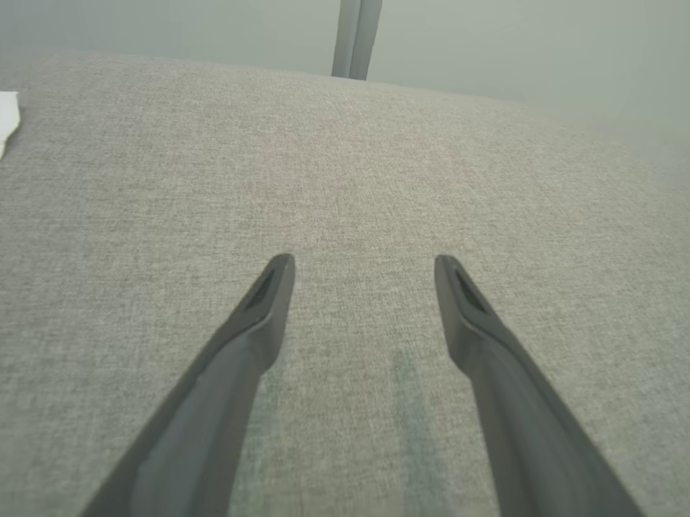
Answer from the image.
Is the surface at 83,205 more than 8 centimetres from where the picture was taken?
Yes.

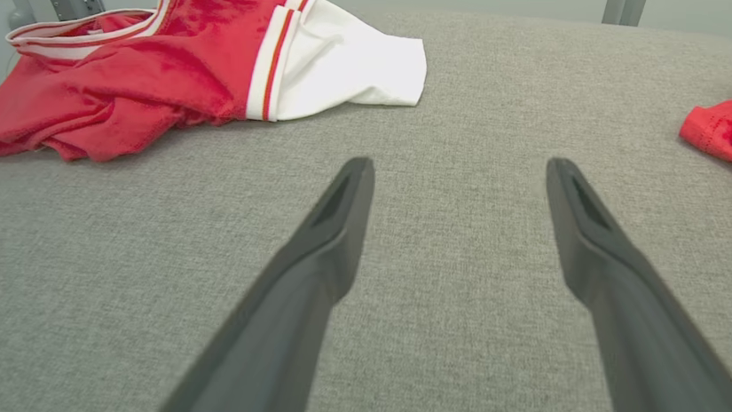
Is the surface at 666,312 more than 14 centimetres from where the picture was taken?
No.

